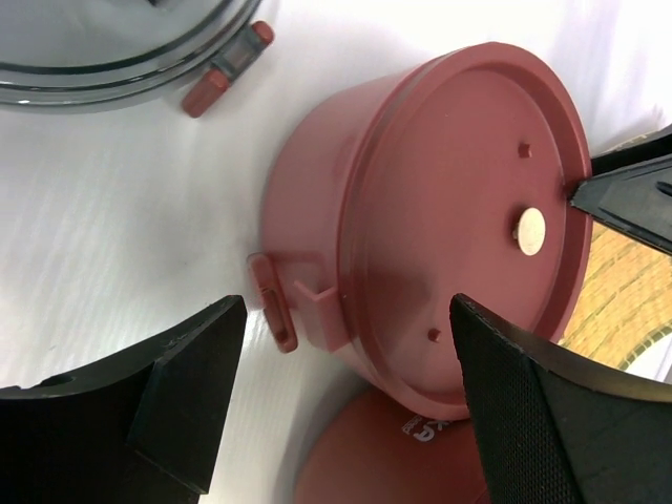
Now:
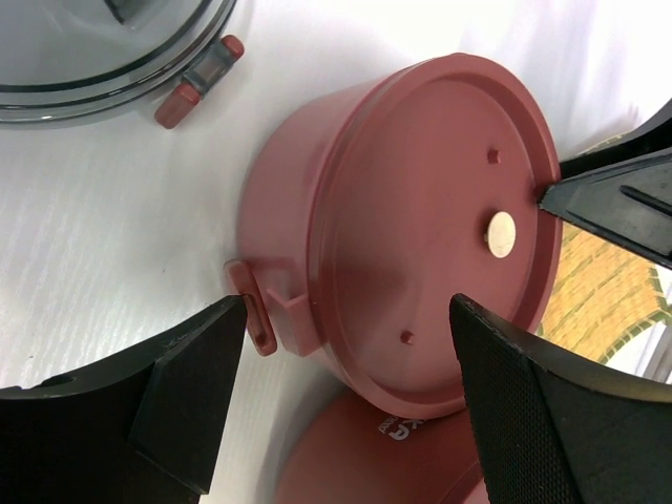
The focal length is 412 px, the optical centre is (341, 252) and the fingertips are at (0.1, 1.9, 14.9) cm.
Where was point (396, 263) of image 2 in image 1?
[425, 258]
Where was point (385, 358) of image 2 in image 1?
[414, 356]
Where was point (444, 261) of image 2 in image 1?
[473, 257]
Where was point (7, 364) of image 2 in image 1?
[28, 356]
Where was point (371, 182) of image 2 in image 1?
[403, 172]
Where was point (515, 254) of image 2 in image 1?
[544, 252]
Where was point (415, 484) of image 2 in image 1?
[440, 487]
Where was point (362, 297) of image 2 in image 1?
[392, 291]
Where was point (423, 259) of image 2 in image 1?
[452, 254]
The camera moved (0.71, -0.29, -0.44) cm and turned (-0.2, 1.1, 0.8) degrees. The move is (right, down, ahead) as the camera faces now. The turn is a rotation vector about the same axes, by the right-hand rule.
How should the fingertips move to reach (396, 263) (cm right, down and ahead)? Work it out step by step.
Match in image 1: (425, 258)
Lens distortion: small
Without the rotation = (425, 258) rotated by (0.2, -1.1, -0.8) degrees = (417, 255)
Disparity in x = 417 - 396 = 21 px
Pixels from centre = 417 - 341 = 76 px
Depth = (focal length * move right - pixels from centre * move ahead) / disparity = (412 * 0.71 - 76 * (-0.44)) / 21 = (292.52 - (-33.44)) / 21 = 325.96 / 21 = 15.5 cm
Right of the camera = (x - centre x) * depth / focal length = (396 - 341) * 15.5 / 412 = 2.1 cm
Down from the camera = (y - centre y) * depth / focal length = (263 - 252) * 15.5 / 412 = 0.4 cm
Offset = (right, down, depth) - fingertips = (2.1, 0.4, 15.5) - (0.1, 1.9, 14.9) = (2.0, -1.5, 0.6) cm
Between the fingers? no
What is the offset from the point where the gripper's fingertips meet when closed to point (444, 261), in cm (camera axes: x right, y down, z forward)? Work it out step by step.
Match in image 1: (473, 257)
Lens distortion: small
Without the rotation = (473, 257) rotated by (0.2, -1.1, -0.8) degrees = (464, 254)
Disparity in x = 464 - 444 = 20 px
Pixels from centre = 464 - 341 = 123 px
Depth = (focal length * move right - pixels from centre * move ahead) / disparity = (412 * 0.71 - 123 * (-0.44)) / 20 = (292.52 - (-54.12)) / 20 = 346.64 / 20 = 17.3 cm
Right of the camera = (x - centre x) * depth / focal length = (444 - 341) * 17.3 / 412 = 4.3 cm
Down from the camera = (y - centre y) * depth / focal length = (261 - 252) * 17.3 / 412 = 0.4 cm
Offset = (right, down, depth) - fingertips = (4.3, 0.4, 17.3) - (0.1, 1.9, 14.9) = (4.2, -1.5, 2.4) cm
Between the fingers? no
